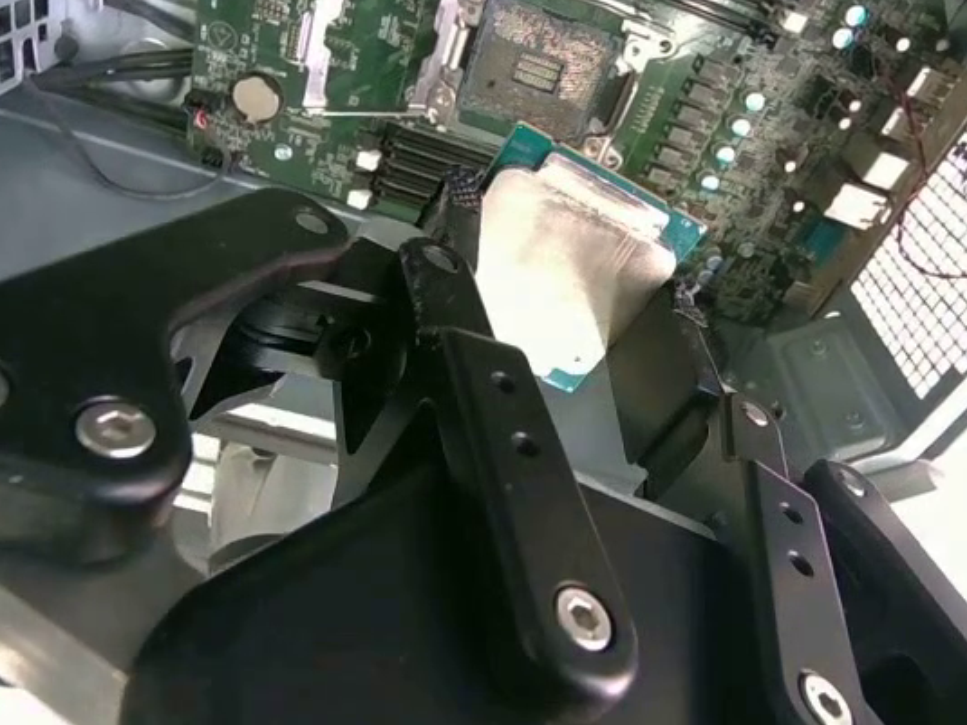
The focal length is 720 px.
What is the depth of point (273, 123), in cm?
32.6
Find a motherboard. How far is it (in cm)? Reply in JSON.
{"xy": [714, 33], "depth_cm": 29.7}
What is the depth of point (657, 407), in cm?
12.8
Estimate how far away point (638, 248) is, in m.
0.144
